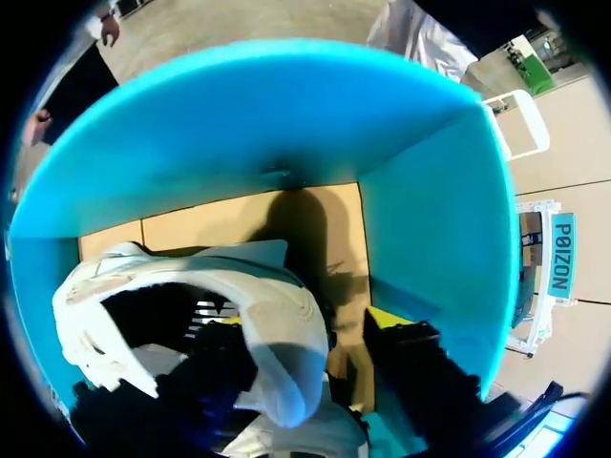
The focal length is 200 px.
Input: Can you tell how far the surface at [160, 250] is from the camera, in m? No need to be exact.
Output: 0.14
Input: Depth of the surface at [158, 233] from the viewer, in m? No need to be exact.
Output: 0.14
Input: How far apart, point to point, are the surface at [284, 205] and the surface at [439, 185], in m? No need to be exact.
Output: 0.12
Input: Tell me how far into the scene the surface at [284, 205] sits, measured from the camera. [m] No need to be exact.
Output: 0.16
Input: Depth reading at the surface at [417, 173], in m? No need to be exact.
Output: 0.10
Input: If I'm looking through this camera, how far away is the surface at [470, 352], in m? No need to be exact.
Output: 0.07
